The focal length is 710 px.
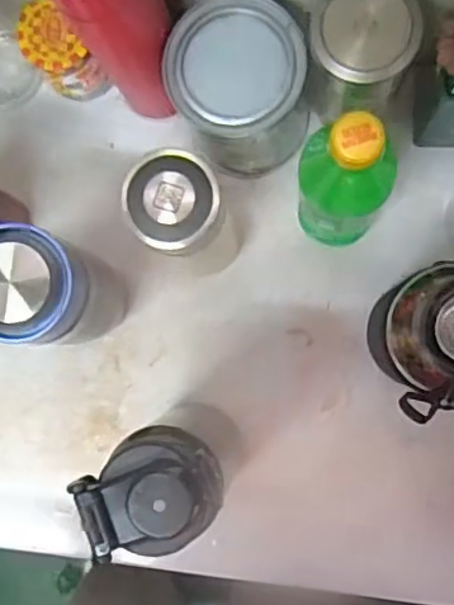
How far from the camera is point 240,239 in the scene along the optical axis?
2.001 ft

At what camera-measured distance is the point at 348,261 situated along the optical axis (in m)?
0.598

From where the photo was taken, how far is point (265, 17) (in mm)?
498

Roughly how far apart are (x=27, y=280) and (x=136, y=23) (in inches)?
7.33

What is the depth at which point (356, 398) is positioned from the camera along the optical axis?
0.596 metres

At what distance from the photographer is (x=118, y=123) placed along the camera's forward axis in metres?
0.632

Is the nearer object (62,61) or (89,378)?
(62,61)

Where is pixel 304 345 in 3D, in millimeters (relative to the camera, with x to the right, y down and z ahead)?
(67, 37, 607)

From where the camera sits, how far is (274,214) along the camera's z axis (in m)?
0.603

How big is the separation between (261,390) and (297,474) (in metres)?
0.078

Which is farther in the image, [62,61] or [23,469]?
[23,469]

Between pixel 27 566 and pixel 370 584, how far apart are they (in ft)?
2.503

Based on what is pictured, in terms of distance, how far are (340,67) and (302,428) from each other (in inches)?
11.28

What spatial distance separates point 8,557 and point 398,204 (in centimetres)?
89.7

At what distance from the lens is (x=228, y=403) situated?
0.608 metres

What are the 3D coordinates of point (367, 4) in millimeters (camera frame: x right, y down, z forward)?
(88, -186, 460)

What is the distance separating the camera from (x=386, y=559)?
56.4cm

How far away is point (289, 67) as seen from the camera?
19.89 inches

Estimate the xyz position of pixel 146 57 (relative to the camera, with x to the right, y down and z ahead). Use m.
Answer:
(-0.056, -0.171, 0.513)

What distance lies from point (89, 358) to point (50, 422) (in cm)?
6.8
